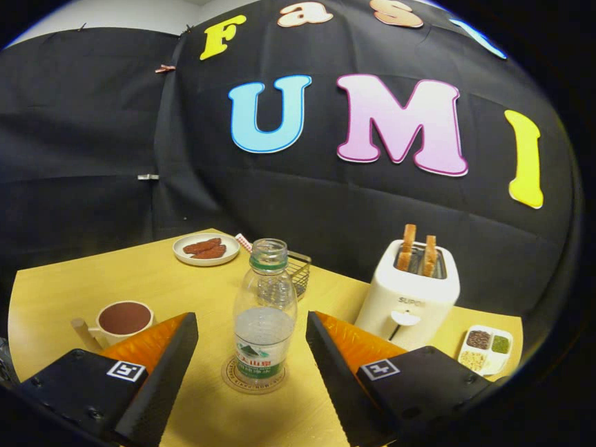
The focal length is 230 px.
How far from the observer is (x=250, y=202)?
2.421 feet

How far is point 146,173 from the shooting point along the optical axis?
886 millimetres

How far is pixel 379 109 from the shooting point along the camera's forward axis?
481 mm

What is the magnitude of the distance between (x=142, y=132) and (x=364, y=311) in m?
1.178

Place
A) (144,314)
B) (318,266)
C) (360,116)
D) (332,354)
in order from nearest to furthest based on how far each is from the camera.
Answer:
1. (332,354)
2. (144,314)
3. (360,116)
4. (318,266)

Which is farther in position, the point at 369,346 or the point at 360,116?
the point at 360,116

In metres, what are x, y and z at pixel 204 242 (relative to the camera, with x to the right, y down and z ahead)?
(-0.280, 0.065, 0.636)

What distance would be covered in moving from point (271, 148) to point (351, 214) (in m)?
0.330

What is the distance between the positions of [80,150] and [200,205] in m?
0.652

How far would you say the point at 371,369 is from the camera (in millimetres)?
68

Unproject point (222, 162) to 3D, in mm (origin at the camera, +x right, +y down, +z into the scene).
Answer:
(-270, -261, 765)

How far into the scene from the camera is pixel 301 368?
0.230 meters

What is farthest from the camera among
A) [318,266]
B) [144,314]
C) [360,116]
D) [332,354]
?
[318,266]

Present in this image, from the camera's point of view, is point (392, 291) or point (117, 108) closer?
point (392, 291)

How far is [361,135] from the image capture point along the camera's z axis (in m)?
0.521

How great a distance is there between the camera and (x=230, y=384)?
200mm

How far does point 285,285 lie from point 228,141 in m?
0.715

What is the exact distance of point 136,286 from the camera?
1.267 ft

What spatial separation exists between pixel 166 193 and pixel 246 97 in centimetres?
63.3

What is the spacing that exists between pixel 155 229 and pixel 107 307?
90.1cm

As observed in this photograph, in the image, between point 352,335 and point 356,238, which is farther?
point 356,238

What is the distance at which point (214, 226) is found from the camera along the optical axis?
861 mm

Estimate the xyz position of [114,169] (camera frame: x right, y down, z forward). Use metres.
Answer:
(-0.810, -0.290, 0.743)
